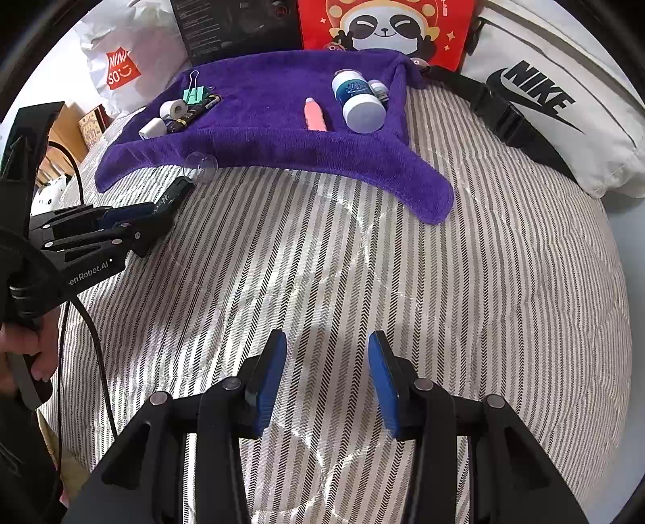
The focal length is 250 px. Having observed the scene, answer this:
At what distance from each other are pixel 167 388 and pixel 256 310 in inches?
3.37

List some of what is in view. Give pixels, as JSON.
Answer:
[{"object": "black cable", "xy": [97, 341]}]

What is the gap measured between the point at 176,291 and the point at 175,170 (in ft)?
0.45

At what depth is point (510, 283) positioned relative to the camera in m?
0.14

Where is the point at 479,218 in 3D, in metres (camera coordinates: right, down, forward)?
(0.117, -0.043, 0.163)

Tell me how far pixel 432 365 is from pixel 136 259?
23.7cm

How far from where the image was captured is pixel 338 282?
15.0cm

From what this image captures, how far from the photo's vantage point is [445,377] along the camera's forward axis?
124 mm

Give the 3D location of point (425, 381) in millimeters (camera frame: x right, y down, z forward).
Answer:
(36, 39, 79)

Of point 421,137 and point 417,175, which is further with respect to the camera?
point 421,137

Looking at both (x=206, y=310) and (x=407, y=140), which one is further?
(x=407, y=140)

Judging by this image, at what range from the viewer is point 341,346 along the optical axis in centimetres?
13.5

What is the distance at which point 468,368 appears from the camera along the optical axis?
12.5 centimetres

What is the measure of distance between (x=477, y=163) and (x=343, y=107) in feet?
0.44

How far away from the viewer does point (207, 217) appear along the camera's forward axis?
6.92 inches

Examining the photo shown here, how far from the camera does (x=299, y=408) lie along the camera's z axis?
0.401 ft

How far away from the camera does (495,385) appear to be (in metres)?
0.12

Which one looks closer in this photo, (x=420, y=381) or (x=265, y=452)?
(x=420, y=381)
